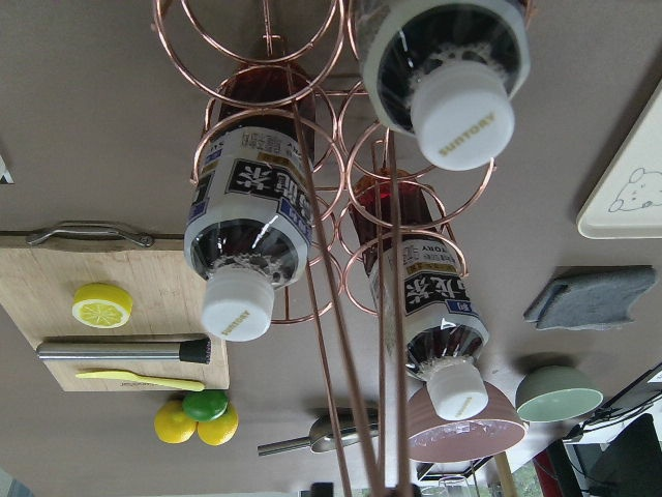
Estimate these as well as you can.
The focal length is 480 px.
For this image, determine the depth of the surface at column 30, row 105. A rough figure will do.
The camera is 36 cm from the surface at column 30, row 105.
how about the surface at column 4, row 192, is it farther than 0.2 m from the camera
Yep.
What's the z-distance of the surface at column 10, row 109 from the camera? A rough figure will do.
Estimated at 37 cm.
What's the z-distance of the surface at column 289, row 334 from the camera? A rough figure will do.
The surface at column 289, row 334 sits about 65 cm away.
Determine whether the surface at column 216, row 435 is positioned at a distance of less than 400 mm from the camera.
Nope.
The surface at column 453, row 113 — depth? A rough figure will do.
19 cm or so.
